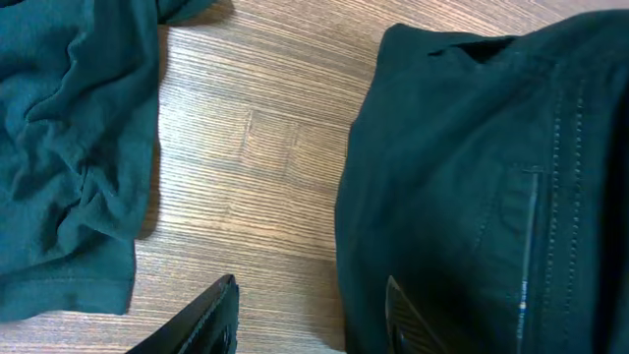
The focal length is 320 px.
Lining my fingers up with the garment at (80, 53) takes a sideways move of 12.4 cm to the left.
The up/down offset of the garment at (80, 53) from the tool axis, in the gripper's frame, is 5.8 cm up.
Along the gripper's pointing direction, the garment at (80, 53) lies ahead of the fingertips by 10.8 cm.
